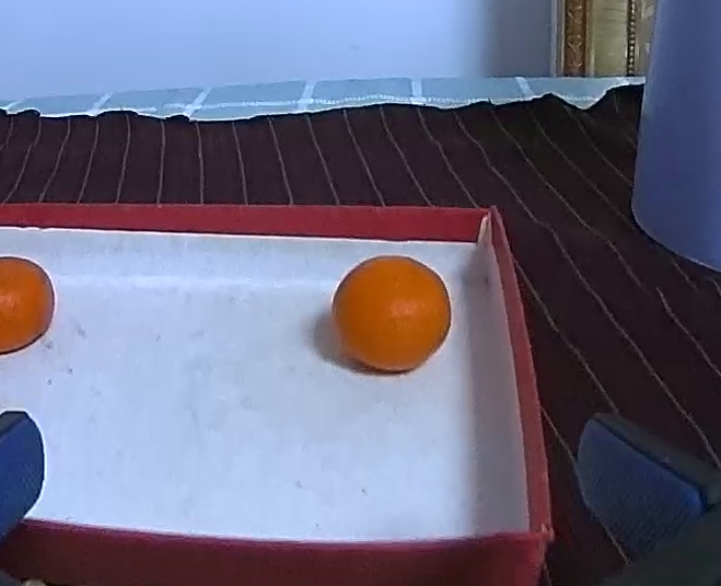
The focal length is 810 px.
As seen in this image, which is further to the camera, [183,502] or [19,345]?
[19,345]

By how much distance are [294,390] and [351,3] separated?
679mm

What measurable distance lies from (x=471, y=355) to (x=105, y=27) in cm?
78.3

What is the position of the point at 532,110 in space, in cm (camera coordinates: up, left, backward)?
(12.8, -12.2, -55.8)

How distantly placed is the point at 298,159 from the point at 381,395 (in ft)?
0.824

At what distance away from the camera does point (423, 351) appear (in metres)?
0.285

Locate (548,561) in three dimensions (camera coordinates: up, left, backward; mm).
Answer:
(-75, -53, -215)

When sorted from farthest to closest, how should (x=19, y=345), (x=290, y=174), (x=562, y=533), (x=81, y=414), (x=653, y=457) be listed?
1. (x=290, y=174)
2. (x=19, y=345)
3. (x=81, y=414)
4. (x=562, y=533)
5. (x=653, y=457)

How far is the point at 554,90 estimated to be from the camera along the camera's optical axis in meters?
0.647

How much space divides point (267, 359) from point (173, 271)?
0.082m

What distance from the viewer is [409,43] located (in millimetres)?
881

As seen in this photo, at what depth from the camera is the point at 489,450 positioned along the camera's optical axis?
0.840 ft

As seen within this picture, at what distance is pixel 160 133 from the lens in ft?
1.822

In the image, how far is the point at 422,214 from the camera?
34.4 centimetres

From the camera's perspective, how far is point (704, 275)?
353 millimetres

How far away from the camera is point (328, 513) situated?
237 millimetres

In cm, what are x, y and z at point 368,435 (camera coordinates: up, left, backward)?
(-4.7, -0.3, -26.6)

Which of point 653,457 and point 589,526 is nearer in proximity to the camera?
point 653,457

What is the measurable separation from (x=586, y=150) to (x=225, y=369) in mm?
304

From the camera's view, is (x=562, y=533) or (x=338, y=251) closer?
(x=562, y=533)

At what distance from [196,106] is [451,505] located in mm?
477

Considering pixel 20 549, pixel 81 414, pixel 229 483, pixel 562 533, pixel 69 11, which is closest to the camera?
pixel 20 549

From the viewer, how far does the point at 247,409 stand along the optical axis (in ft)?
0.917
